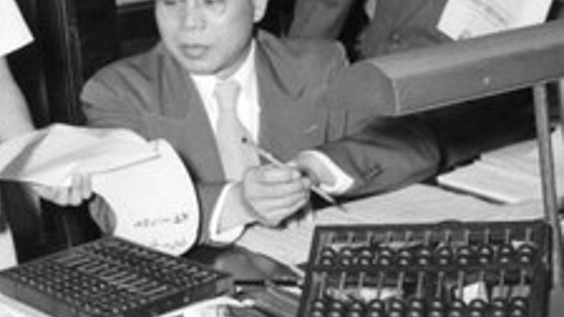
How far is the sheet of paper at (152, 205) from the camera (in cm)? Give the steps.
Edge pixels: (134, 164), (179, 256)
True size: about 14.8 cm
Size in pixels = sqrt((179 - 134)^2 + (256 - 164)^2) = 102 px
Focal length: about 1610 px
Distance = focal length * true size / size in pixels = 1610 * 14.8 / 102 = 233.6 cm
